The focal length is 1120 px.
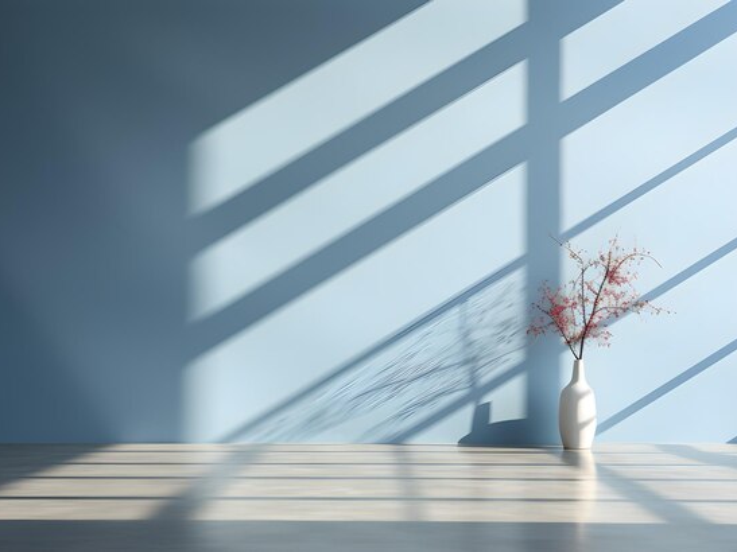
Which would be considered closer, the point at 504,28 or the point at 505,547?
the point at 505,547

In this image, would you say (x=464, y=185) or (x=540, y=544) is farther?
(x=464, y=185)

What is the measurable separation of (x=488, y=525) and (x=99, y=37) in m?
3.72

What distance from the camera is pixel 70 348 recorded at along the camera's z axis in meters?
5.82

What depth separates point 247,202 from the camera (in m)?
5.87

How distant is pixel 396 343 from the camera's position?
19.2ft

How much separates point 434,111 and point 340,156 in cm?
55

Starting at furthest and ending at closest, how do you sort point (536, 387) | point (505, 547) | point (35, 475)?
point (536, 387)
point (35, 475)
point (505, 547)

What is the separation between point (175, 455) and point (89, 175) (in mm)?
1609

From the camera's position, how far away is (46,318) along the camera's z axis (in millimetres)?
5832

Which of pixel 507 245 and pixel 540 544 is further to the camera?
pixel 507 245

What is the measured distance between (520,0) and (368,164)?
1201 mm

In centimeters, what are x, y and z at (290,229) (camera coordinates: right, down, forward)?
(-41, -24, 587)

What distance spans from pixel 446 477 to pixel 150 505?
1.27m

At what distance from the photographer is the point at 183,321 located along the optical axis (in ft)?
19.1

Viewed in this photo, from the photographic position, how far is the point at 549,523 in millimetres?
3355

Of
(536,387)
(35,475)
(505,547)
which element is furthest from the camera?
(536,387)

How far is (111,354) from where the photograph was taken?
5823mm

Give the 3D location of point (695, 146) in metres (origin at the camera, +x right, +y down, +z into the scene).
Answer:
(1.74, -0.69, 5.94)

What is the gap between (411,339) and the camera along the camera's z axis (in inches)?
231

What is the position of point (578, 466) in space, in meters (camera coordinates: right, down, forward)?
(0.91, 0.82, 4.83)

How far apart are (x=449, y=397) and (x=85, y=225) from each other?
6.88 feet

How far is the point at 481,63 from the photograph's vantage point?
592cm
